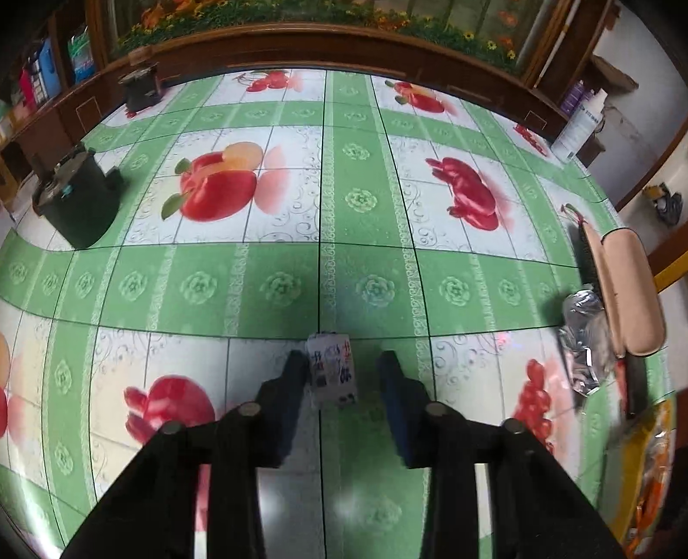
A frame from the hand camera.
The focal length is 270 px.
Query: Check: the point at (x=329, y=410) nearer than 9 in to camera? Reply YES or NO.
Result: YES
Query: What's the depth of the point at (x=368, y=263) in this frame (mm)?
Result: 158 mm
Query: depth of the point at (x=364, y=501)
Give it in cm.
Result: 9.8 cm
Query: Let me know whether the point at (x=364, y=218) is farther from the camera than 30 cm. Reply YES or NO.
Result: NO
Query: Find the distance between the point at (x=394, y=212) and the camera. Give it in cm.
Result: 18.1 cm
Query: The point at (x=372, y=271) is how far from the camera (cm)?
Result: 15.6 cm
